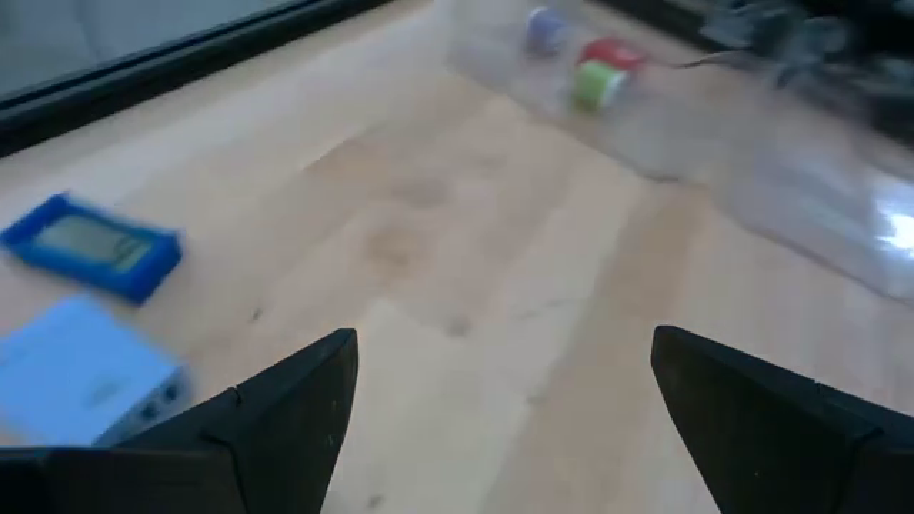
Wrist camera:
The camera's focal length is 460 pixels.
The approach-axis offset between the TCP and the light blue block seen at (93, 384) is 0.047 meters.
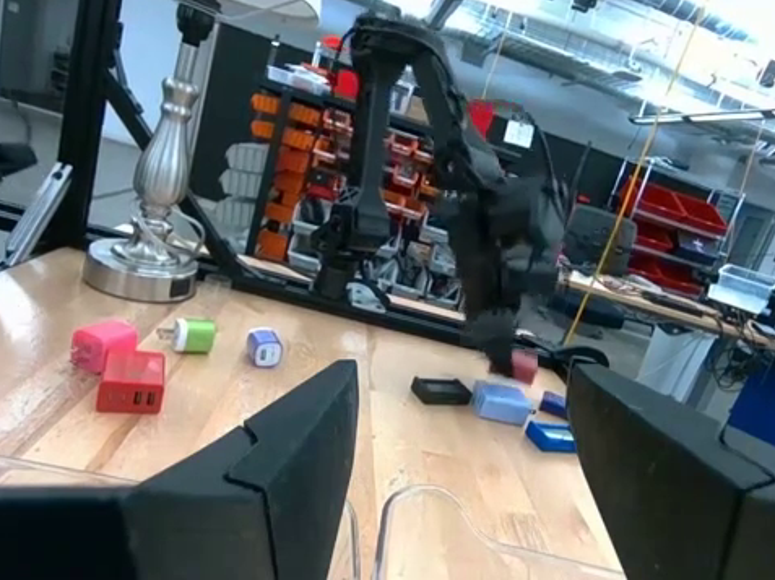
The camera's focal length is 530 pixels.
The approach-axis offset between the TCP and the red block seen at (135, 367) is 0.257 meters.
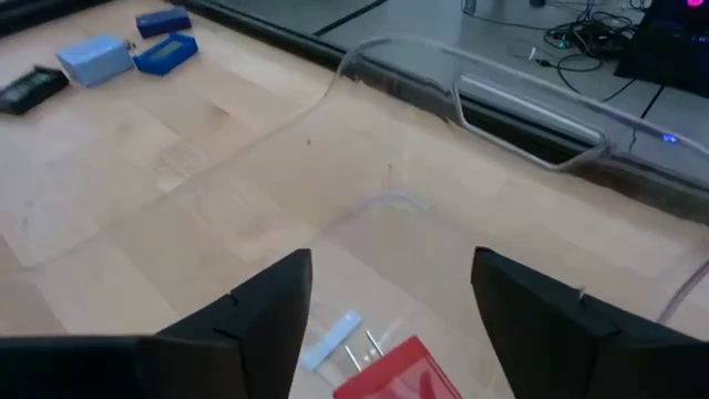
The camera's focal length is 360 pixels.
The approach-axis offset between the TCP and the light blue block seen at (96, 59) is 0.285 meters.
